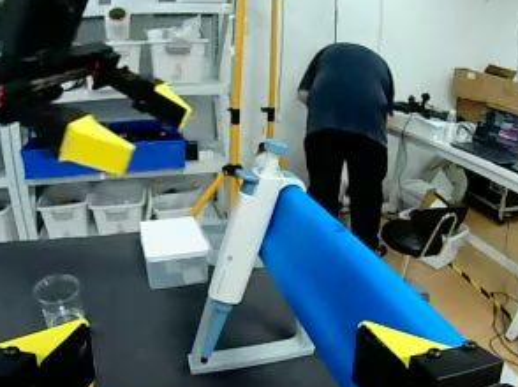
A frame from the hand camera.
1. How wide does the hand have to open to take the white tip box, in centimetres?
~10.7 cm.
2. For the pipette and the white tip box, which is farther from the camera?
The white tip box.
